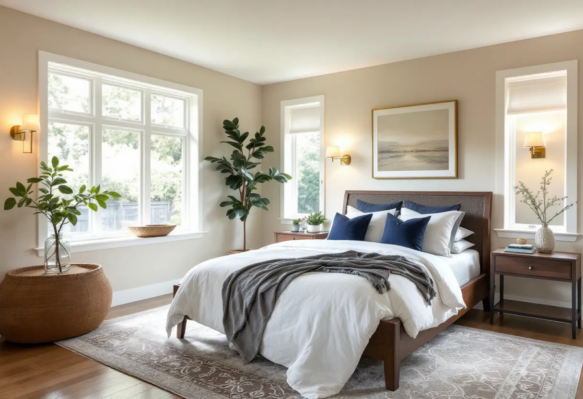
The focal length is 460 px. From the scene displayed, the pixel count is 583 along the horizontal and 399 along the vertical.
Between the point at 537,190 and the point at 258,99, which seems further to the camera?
the point at 258,99

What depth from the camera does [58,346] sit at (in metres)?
3.51

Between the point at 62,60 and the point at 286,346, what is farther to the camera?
the point at 62,60

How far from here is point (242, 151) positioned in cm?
624

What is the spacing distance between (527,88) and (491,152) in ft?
2.32

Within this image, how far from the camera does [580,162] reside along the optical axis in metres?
4.26

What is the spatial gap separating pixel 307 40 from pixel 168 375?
3.34 m

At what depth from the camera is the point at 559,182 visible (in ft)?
14.7

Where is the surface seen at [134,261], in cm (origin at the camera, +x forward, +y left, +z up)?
(488, 167, -65)

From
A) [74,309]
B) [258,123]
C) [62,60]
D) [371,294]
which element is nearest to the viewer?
[371,294]

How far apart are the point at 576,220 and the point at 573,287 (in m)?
0.80

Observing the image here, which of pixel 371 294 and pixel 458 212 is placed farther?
pixel 458 212

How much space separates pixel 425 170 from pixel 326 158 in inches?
52.7

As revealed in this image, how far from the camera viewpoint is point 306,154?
20.5ft

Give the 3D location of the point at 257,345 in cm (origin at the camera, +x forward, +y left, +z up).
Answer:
(304, 23, -96)

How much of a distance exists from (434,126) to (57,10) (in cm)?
383

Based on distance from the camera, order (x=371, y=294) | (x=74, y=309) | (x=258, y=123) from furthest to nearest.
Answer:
(x=258, y=123) > (x=74, y=309) > (x=371, y=294)

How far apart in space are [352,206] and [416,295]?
8.30 ft

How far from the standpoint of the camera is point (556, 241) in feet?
14.4

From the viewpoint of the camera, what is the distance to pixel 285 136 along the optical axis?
6.35 m

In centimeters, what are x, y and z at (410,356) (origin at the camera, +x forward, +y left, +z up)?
(330, -85, -112)

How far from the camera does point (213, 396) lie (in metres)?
2.64

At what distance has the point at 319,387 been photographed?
259 cm
